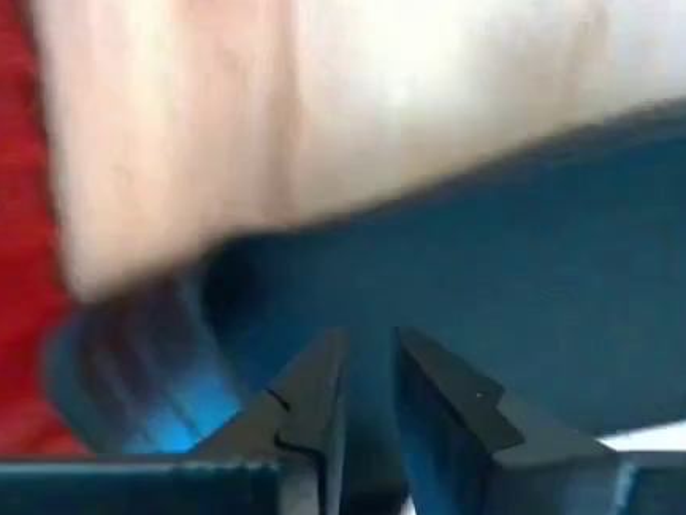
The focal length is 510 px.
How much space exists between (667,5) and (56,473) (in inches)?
5.73

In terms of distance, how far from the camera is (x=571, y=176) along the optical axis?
12.9 cm

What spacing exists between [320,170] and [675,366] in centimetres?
11.3

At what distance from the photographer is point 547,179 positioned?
13.1 centimetres

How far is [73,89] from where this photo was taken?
0.17m

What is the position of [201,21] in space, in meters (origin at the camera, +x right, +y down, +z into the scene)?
(-0.043, -0.072, 0.154)

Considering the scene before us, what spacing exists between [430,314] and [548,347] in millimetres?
34

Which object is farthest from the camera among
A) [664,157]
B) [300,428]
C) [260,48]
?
[260,48]

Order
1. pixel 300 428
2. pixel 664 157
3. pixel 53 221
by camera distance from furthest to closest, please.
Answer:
pixel 53 221
pixel 664 157
pixel 300 428

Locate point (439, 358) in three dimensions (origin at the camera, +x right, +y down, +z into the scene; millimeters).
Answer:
(16, 17, 88)

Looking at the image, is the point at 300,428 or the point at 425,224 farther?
the point at 425,224

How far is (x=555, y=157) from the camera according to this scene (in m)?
0.13

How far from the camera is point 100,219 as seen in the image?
0.19 metres

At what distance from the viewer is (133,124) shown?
6.82 inches

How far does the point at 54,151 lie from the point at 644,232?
193 mm

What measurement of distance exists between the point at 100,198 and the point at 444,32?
0.13 metres

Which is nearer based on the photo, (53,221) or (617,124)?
(617,124)

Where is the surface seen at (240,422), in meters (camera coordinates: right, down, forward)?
(-0.013, 0.021, 0.064)

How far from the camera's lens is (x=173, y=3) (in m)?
0.15

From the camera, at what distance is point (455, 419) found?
2.68 inches

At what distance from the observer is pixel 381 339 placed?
15.9 cm

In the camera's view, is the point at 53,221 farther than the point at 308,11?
Yes
